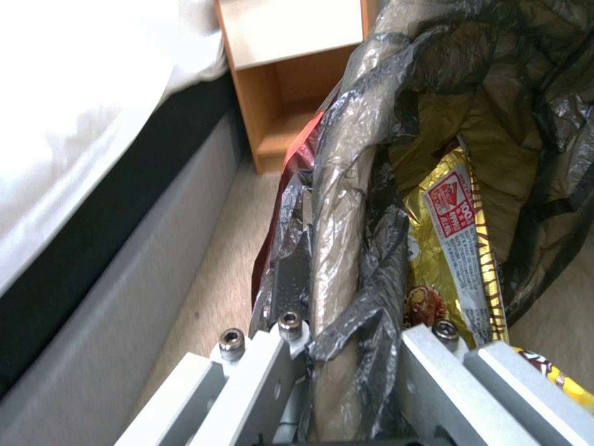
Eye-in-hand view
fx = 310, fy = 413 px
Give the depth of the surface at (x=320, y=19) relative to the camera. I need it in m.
0.728
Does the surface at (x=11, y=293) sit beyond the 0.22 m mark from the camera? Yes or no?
yes
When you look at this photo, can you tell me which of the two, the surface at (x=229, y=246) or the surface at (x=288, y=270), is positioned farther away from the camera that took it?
surface at (x=229, y=246)
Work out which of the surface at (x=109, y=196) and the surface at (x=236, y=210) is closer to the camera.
surface at (x=109, y=196)
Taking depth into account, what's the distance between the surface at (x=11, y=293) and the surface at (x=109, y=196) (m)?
0.151
